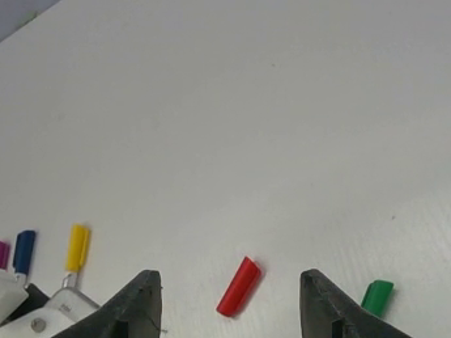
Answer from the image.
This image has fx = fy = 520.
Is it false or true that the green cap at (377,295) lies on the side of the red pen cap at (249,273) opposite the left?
true
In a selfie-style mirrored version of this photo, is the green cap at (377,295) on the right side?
no
